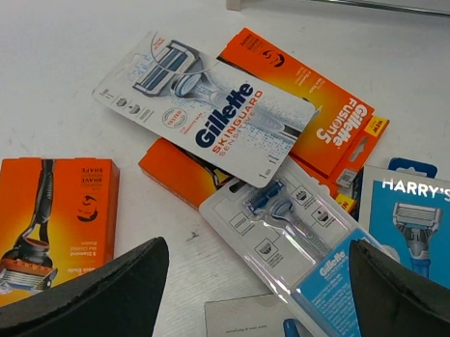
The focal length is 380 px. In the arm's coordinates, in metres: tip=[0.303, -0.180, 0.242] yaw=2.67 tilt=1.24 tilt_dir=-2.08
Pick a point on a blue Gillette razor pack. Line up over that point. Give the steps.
Blue Gillette razor pack: at (290, 231)
Where the gripper would land: (242, 297)
Offset right in the image: about 0.041 m
Offset up in the image: about 0.060 m
Image right, in the arm's axes = (cos(yaw), sin(yaw)) = (cos(2.67), sin(2.67)) = (-0.891, 0.454)
Image up, in the arm's axes = (-sin(yaw), cos(yaw)) = (-0.454, -0.891)
Move = offset right * image right + offset up * image up = 0.041 * (-0.891, 0.454) + 0.060 * (-0.454, -0.891) = (-0.064, -0.035) m
Target = tip + move = (0.303, -0.180) + (-0.064, -0.035) = (0.239, -0.215) m
Distance to move = sqrt((-0.064)^2 + (-0.035)^2) = 0.073 m
Lined up before the move (within 0.02 m)? 0.073 >= 0.02, so no
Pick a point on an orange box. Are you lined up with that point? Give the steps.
Orange box: at (52, 236)
Where the gripper would land: (242, 297)
Offset right in the image: about -0.171 m
Offset up in the image: about 0.050 m
Image right, in the arm's axes = (cos(yaw), sin(yaw)) = (cos(2.67), sin(2.67)) = (-0.891, 0.454)
Image up, in the arm's axes = (-sin(yaw), cos(yaw)) = (-0.454, -0.891)
Move = offset right * image right + offset up * image up = -0.171 * (-0.891, 0.454) + 0.050 * (-0.454, -0.891) = (0.130, -0.122) m
Target = tip + move = (0.303, -0.180) + (0.130, -0.122) = (0.433, -0.302) m
Distance to move = sqrt(0.130^2 + (-0.122)^2) = 0.178 m
Lined up (within 0.02 m)? 0.178 >= 0.02, so no
